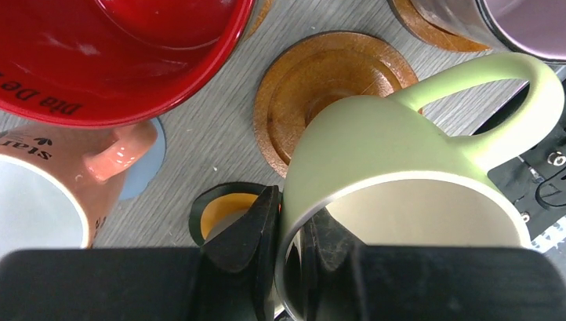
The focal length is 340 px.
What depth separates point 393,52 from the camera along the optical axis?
0.650ft

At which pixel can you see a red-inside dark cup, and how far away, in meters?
(118, 34), 0.166 meters

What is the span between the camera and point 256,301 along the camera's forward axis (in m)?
0.063

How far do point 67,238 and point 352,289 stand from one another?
0.539 feet

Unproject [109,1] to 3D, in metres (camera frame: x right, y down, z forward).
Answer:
(-0.089, -0.081, 0.173)

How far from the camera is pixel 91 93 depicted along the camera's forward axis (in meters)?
0.109

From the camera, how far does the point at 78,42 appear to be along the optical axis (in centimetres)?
13.2

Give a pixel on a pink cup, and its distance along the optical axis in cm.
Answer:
[24,198], 15.2 cm

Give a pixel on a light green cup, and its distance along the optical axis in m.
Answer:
(400, 159), 0.097 m

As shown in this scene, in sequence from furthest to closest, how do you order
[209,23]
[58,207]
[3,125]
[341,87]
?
1. [3,125]
2. [341,87]
3. [209,23]
4. [58,207]

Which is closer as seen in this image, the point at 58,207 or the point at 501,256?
the point at 501,256

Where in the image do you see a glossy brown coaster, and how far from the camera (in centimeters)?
(314, 81), 20.7 centimeters

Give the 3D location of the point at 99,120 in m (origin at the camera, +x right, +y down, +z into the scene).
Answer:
(-0.052, -0.011, 0.097)

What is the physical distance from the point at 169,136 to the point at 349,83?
12.5cm

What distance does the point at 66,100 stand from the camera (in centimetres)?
10.3

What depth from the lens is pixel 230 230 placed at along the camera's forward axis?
0.310ft

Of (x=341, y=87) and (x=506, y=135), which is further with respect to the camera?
(x=341, y=87)

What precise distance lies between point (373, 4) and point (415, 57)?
4.3cm

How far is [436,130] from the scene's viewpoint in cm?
12.0

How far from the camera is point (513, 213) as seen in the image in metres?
0.098

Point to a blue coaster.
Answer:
[148, 159]

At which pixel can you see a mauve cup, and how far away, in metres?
(542,2), 0.164 metres

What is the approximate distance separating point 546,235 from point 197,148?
289 millimetres
